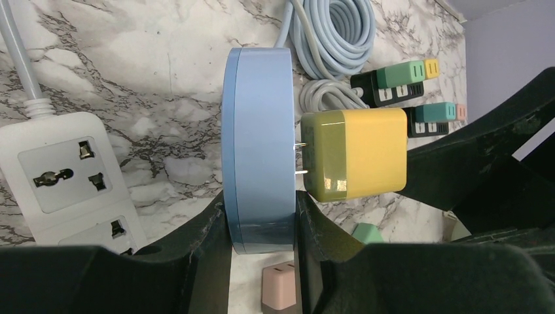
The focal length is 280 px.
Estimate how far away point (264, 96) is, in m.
0.11
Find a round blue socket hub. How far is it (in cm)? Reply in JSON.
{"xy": [257, 103], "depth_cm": 10.7}
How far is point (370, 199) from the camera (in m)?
0.41
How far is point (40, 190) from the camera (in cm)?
14.4
